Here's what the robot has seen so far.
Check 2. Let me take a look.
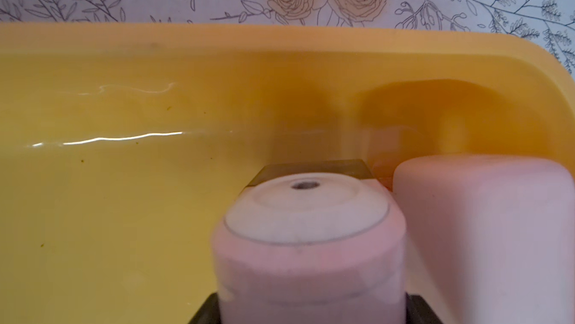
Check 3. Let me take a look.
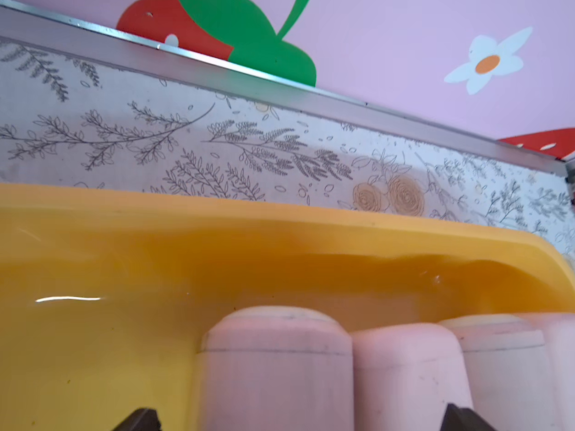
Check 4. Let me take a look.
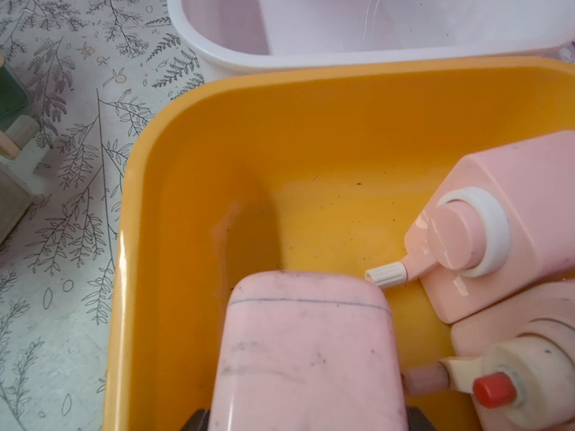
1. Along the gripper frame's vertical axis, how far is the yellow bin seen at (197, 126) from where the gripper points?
Aligning the fingers with the yellow bin seen at (197, 126), as seen in the wrist camera, takes a vertical move of 7.3 centimetres up.
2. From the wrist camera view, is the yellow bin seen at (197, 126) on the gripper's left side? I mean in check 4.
yes
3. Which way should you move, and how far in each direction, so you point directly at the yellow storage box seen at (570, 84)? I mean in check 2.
The in-plane displacement between the gripper axis and the yellow storage box seen at (570, 84) amounts to 10.5 centimetres to the right and 5.8 centimetres up.
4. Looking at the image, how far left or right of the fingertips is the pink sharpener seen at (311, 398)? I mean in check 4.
The off-center distance of the pink sharpener seen at (311, 398) from the gripper centerline is 0.3 centimetres to the right.
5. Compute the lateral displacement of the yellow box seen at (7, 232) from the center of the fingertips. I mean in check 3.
To line the gripper up with the yellow box seen at (7, 232), it needs to move 9.9 centimetres to the left.
